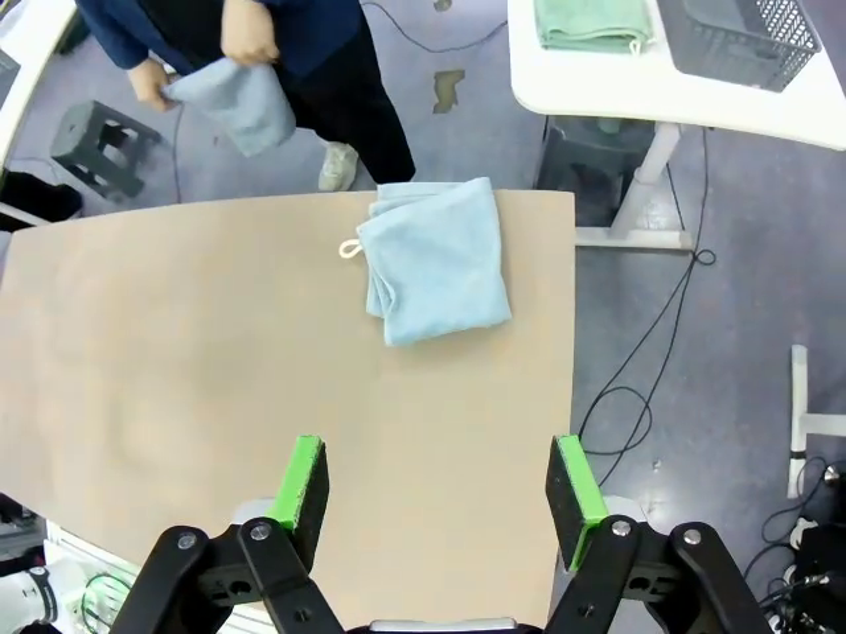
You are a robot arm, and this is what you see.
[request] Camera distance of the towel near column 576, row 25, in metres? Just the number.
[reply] 0.57
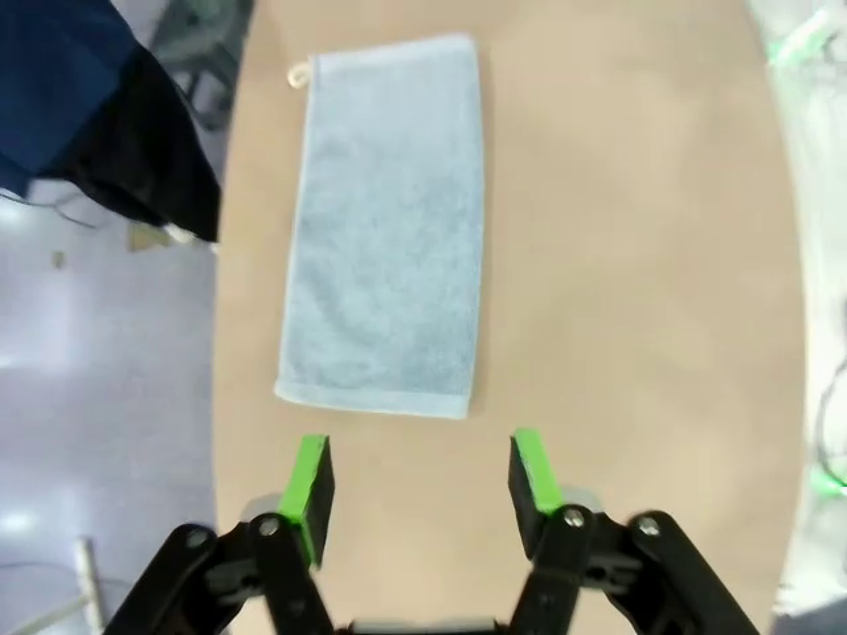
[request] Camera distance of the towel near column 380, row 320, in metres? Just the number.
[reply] 0.42
